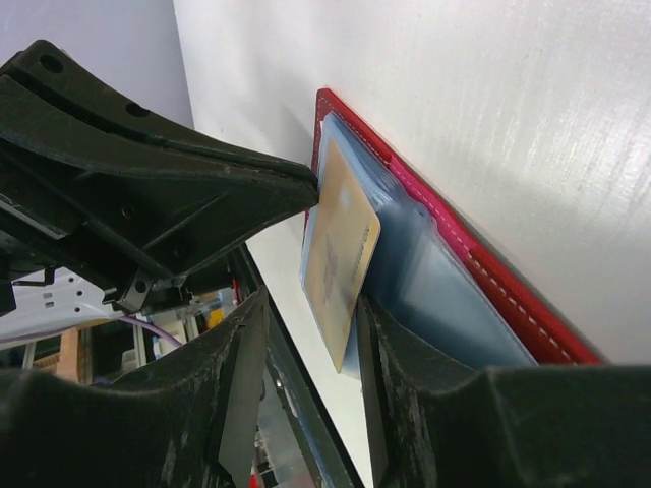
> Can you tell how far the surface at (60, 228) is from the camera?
0.152 meters
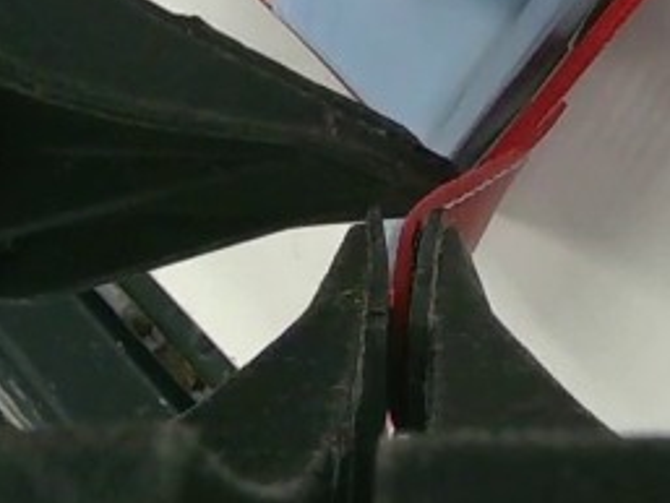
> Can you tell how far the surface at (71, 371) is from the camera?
0.389 meters
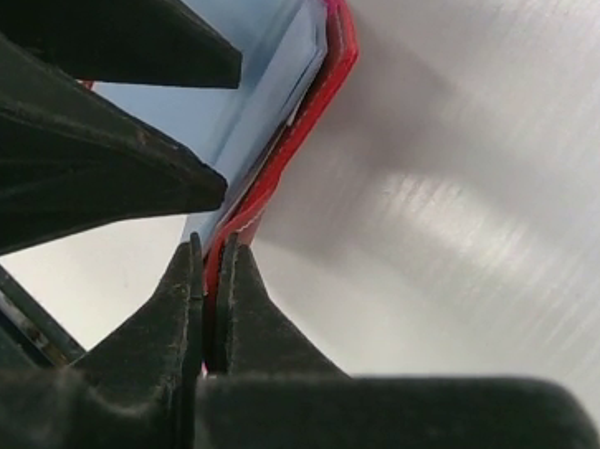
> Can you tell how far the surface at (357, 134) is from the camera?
0.226 meters
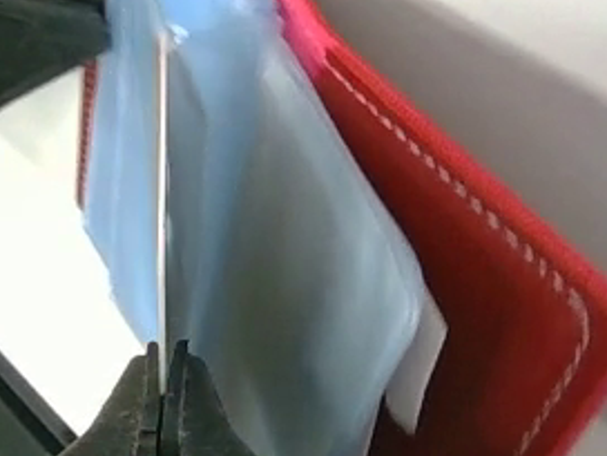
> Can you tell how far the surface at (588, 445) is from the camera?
0.155 meters
